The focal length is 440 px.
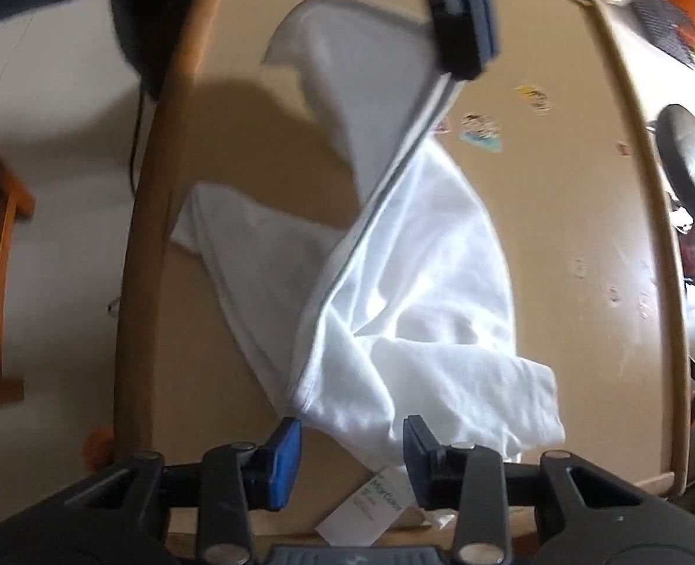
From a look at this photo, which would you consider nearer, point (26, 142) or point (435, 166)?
point (435, 166)

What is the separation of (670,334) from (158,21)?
0.541 metres

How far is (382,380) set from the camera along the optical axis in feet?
0.541

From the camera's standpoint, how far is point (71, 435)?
1.747 ft

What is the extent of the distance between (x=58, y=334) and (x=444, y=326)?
612mm

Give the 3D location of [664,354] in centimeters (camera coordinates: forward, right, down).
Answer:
(26.5, 24.1, 4.9)

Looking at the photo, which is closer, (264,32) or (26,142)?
(264,32)

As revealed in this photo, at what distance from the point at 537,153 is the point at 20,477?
0.792 meters

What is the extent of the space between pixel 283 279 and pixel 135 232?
0.077m

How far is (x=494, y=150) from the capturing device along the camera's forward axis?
0.850ft

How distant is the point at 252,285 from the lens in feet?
0.651

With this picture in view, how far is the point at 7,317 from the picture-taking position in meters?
0.538

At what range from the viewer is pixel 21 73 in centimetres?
62.7

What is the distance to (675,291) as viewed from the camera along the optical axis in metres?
0.276

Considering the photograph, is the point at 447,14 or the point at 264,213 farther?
the point at 264,213

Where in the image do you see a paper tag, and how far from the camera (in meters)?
(368, 509), 0.190 meters

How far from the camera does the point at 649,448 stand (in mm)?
243

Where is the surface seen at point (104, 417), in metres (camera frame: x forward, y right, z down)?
(0.554, -0.364, 0.192)
